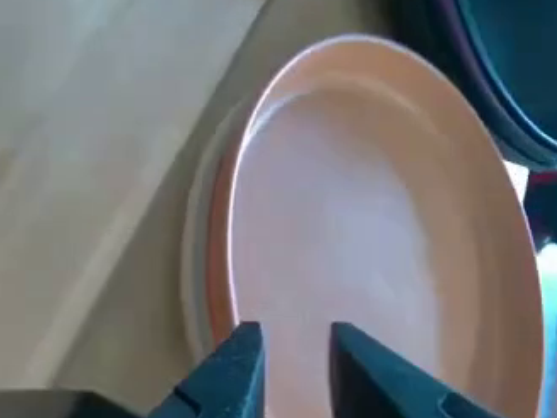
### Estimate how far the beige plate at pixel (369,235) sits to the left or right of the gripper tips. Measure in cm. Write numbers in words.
Four centimetres right.

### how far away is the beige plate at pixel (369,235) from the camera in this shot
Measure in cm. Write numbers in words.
Twenty-five centimetres.

